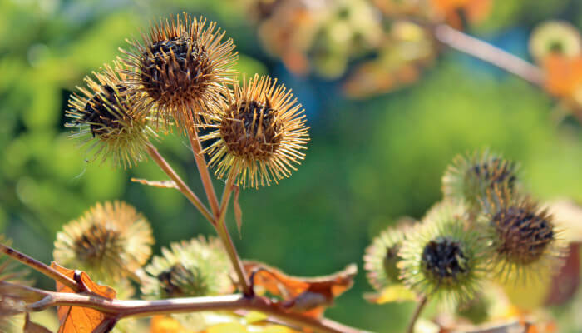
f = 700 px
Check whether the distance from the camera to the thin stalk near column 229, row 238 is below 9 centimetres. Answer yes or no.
no
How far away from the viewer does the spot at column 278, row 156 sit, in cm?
18.6 centimetres
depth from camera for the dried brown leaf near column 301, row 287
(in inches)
8.3 inches
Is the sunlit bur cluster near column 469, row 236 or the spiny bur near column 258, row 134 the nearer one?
the spiny bur
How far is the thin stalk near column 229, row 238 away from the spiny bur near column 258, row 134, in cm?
3.1 centimetres
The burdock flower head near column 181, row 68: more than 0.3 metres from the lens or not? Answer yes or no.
no
